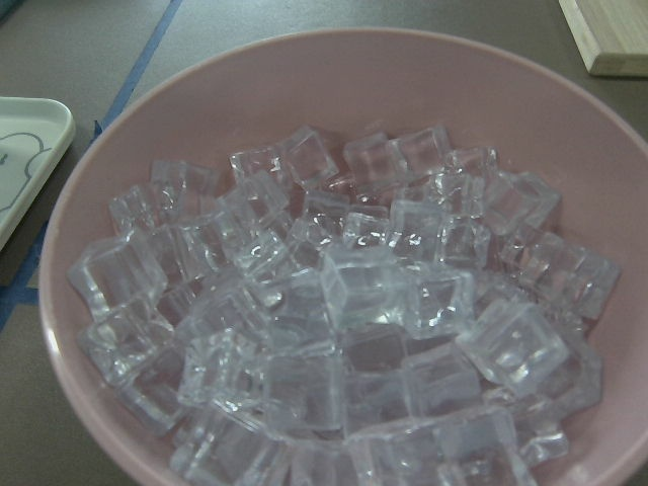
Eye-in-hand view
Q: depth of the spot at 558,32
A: 380 millimeters
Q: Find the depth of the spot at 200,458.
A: 133 millimeters
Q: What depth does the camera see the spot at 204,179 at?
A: 201 millimeters
